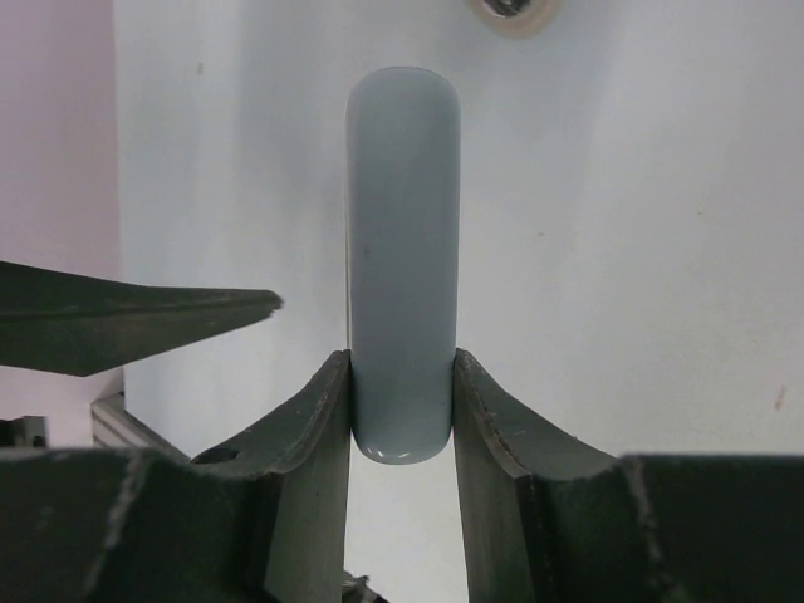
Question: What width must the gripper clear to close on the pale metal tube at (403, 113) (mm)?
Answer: 29 millimetres

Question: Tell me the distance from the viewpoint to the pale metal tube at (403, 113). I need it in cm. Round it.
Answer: 12 centimetres

